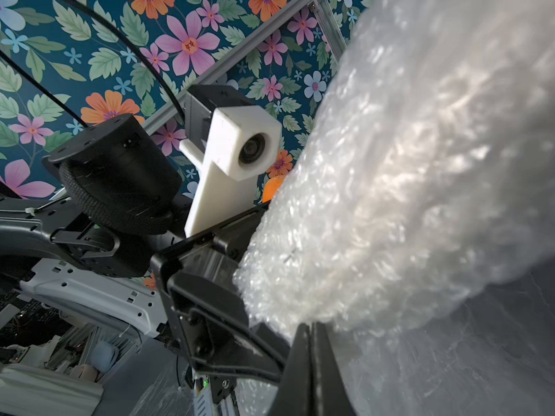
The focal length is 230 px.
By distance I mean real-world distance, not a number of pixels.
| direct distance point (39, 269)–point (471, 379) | 57 cm |
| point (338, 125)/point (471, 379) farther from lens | Point (471, 379) |
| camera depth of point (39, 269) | 36 cm |
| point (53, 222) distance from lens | 26 cm |
